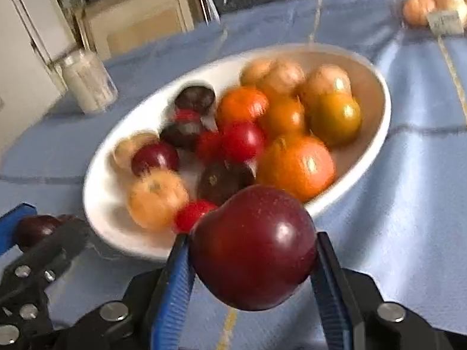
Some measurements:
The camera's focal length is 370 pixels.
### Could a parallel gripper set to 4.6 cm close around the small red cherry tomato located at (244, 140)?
Yes

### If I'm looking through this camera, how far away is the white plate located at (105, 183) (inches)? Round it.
The white plate located at (105, 183) sits 12 in from the camera.

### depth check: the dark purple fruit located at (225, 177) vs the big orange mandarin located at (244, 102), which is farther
Seen from the camera, of the dark purple fruit located at (225, 177) and the big orange mandarin located at (244, 102) the further one is the big orange mandarin.

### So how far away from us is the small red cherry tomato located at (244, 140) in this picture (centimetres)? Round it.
From the lens, the small red cherry tomato located at (244, 140) is about 26 cm away.

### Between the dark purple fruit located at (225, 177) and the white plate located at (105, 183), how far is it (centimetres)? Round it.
Straight-line distance, the white plate located at (105, 183) to the dark purple fruit located at (225, 177): 13 cm.

